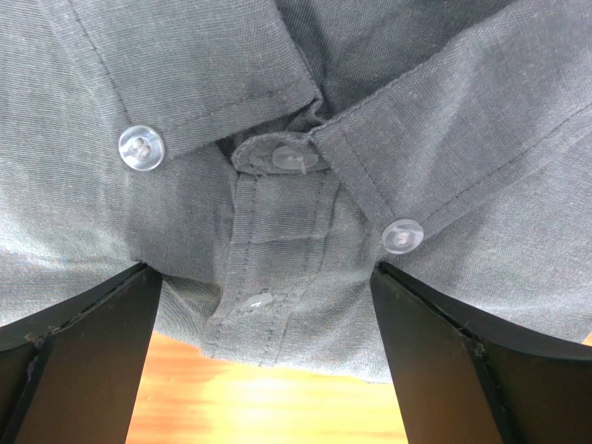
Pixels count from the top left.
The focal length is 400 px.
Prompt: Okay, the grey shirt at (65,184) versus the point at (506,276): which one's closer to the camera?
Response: Going with the grey shirt at (65,184).

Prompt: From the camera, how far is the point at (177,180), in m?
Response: The camera is 0.121 metres from the point at (177,180).

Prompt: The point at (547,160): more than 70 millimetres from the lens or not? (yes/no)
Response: yes

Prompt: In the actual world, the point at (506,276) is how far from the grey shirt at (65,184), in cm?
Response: I get 15.6 centimetres.

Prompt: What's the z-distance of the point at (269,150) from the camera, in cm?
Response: 11.7 centimetres or so.

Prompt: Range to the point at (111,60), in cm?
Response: Depth: 10.3 centimetres.

